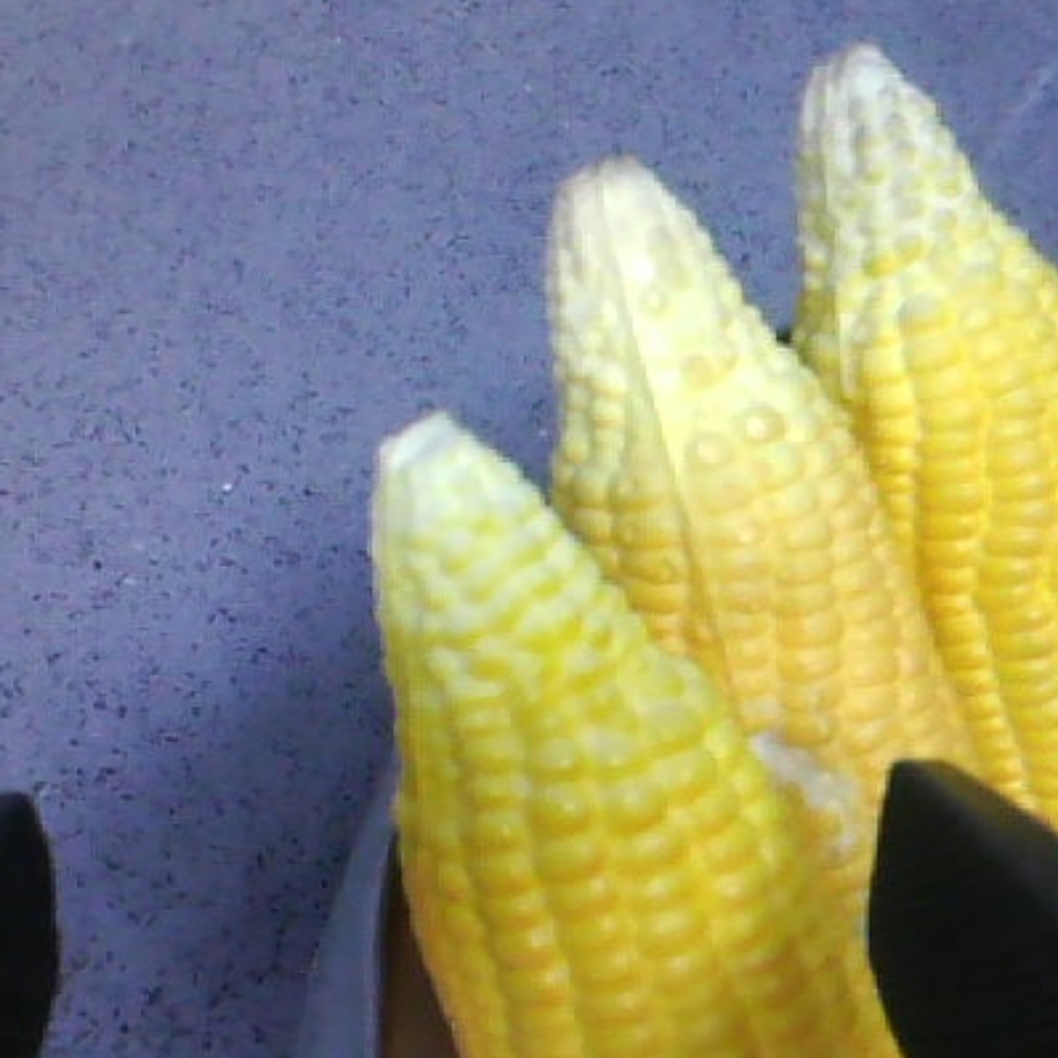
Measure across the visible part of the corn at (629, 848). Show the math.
Actual size ≈ 4.0 cm
Edges: (418, 937), (774, 789)
Apparent size = √((774 - 418)² + (937 - 789)²) = 386 px
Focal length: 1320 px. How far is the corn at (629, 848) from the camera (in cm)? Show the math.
Depth = focal length × actual size / apparent size = 1320 × 4.0 / 386 = 13.7 cm
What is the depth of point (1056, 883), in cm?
9.4
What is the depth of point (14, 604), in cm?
32.1
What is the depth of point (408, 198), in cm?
40.1
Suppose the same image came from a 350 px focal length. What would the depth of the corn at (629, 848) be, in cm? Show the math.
Depth = focal length × actual size / apparent size = 350 × 4.0 / 386 = 3.6 cm
